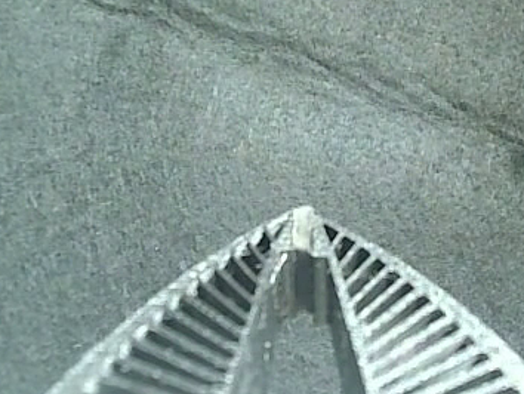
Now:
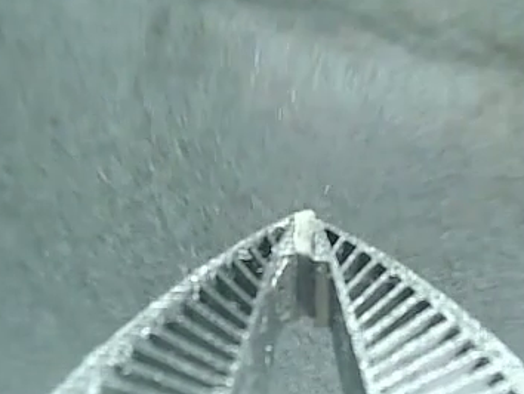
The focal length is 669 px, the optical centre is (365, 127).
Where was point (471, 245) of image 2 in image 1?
hidden
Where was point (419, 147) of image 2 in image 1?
[376, 197]
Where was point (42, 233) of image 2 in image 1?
out of view
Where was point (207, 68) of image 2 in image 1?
[162, 96]
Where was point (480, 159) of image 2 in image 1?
[437, 215]
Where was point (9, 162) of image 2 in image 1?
out of view
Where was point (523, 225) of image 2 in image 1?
[476, 287]
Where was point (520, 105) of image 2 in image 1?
[479, 164]
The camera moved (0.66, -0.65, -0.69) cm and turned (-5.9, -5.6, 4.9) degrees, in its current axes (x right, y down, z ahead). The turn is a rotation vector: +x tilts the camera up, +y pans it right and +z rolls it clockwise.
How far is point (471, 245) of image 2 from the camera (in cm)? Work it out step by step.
Match in image 1: hidden, so can't triangulate
Depth by eye ~ 18.9 cm
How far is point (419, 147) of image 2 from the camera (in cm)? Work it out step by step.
Match in image 1: (376, 197)
Lens distortion: small
With the camera's turn undone = (376, 197) rotated by (5.9, 5.6, -4.9) degrees = (444, 124)
Parallax in x = 444 - 419 = 25 px
Pixels from centre = 444 - 365 = 79 px
Depth = (focal length * move right - pixels from centre * move ahead) / parallax = (669 * 0.66 - 79 * (-0.69)) / 25 = (441.54 - (-54.51)) / 25 = 496.05 / 25 = 19.8 cm
